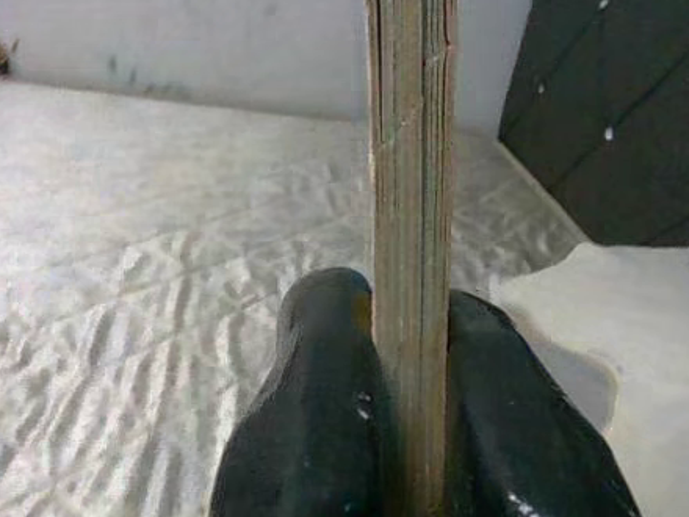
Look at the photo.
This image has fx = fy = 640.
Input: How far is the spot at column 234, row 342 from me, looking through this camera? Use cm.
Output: 70.8 cm
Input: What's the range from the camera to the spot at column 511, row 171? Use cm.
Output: 128.5 cm
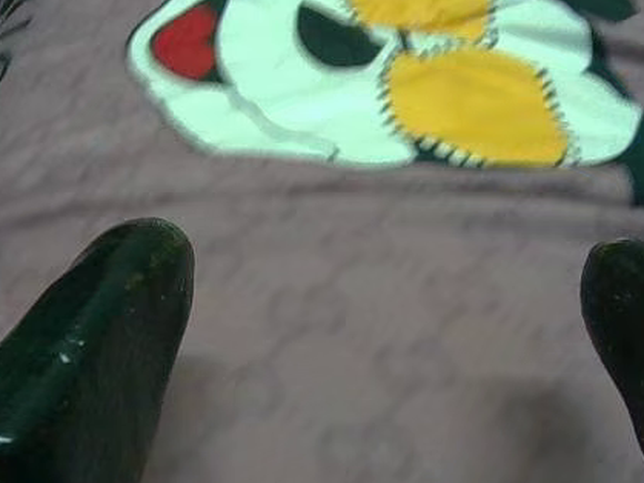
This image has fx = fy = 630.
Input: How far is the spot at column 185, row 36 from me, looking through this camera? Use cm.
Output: 24.3 cm
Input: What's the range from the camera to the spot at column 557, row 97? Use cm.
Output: 23.5 cm
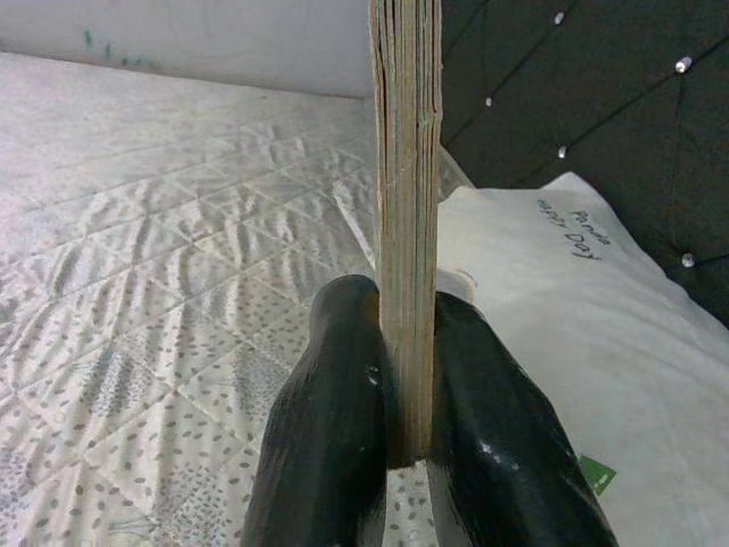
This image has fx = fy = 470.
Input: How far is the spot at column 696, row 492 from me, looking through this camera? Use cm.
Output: 35.1 cm
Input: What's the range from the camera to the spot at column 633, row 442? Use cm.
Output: 37.7 cm
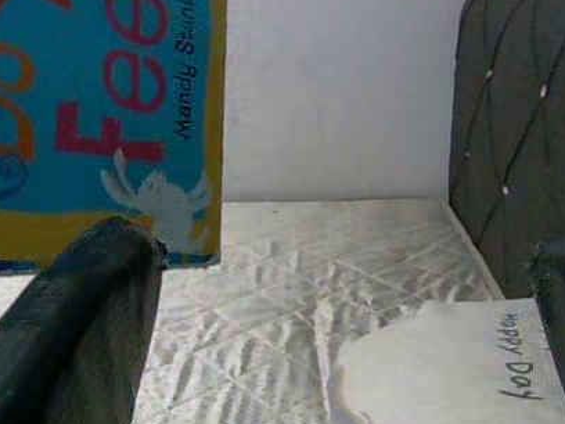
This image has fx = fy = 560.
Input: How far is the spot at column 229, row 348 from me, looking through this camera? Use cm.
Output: 85.8 cm
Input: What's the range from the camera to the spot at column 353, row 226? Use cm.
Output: 127.1 cm
